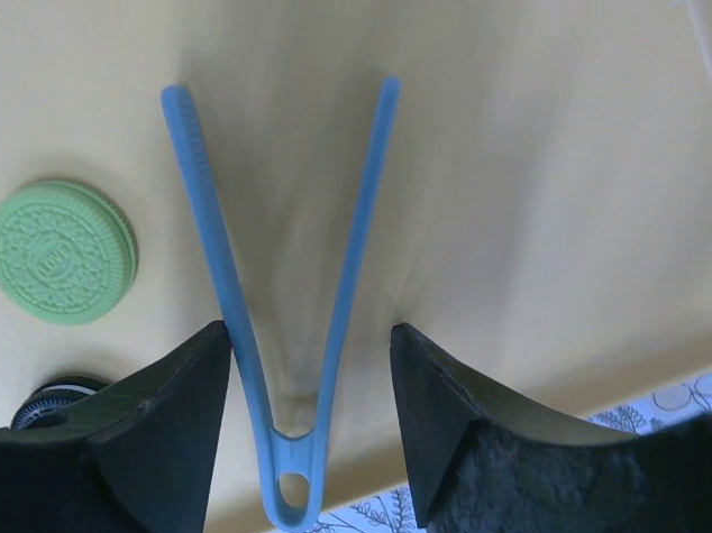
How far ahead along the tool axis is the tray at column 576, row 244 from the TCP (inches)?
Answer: 0.5 in
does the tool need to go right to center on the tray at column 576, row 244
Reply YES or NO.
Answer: YES
